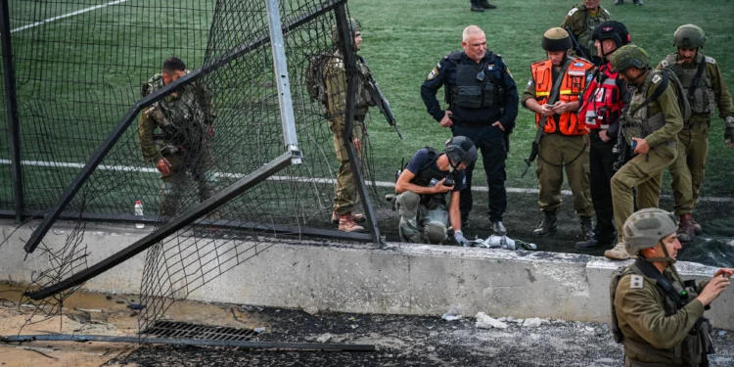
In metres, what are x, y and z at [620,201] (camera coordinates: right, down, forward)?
(2.05, 0.14, 8.08)

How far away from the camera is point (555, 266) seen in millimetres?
7535

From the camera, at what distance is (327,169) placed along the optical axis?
8398 mm

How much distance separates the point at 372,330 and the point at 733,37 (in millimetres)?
11071

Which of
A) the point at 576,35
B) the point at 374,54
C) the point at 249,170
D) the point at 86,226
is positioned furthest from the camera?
the point at 374,54

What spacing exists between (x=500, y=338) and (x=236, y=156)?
2.36 metres

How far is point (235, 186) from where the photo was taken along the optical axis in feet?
20.1

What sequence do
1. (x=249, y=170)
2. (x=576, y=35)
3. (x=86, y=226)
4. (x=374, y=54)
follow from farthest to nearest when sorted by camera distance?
(x=374, y=54) → (x=576, y=35) → (x=86, y=226) → (x=249, y=170)

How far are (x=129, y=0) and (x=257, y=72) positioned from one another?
246cm

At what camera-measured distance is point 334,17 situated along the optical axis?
24.0 ft

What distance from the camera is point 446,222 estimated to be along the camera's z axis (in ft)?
29.0

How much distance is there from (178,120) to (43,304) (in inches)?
72.6

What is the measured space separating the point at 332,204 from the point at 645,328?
476 cm

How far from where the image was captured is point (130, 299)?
8328 millimetres

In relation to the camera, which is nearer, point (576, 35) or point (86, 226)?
point (86, 226)

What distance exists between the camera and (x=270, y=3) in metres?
6.21

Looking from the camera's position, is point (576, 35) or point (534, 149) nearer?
point (534, 149)

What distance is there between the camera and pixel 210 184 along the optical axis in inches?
276

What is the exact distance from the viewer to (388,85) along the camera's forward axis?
46.9 ft

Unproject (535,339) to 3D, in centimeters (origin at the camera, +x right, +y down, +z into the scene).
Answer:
(124, 115, 736)

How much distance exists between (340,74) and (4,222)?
3.26m

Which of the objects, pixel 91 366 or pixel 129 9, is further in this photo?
pixel 129 9

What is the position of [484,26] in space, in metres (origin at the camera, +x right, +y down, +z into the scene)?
(2.05, -2.72, 17.38)
